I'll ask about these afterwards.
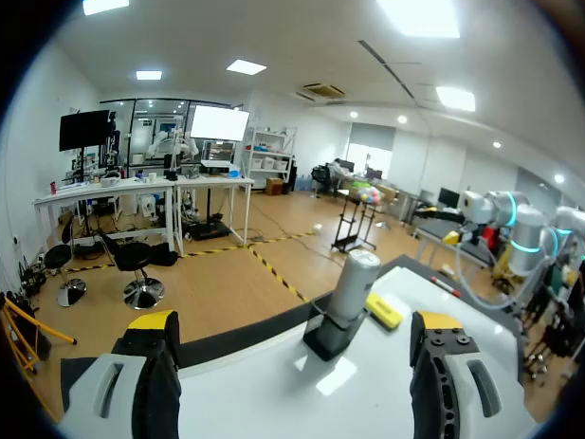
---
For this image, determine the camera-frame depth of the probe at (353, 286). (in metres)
0.25 m

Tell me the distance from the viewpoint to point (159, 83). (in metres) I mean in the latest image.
3.10 m

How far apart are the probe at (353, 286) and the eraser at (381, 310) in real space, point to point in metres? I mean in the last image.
0.22 m

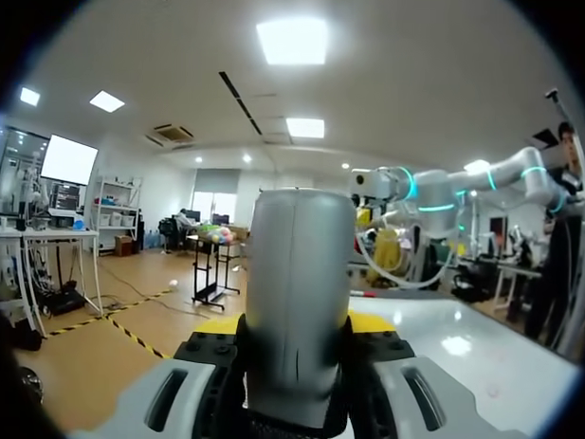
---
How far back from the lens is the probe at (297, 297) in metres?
0.07 m

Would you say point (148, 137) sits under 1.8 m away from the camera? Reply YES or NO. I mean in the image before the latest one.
NO

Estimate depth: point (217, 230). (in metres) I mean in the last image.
2.00 m

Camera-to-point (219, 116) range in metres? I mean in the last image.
2.84 m

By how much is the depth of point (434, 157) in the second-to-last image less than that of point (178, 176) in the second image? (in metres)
1.28 m

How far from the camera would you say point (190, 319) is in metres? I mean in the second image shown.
1.55 m

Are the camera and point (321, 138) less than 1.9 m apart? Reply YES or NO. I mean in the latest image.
NO

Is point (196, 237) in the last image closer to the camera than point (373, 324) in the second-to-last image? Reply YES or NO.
NO

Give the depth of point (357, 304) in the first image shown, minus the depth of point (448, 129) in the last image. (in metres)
-1.87 m

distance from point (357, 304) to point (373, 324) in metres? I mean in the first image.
0.19 m

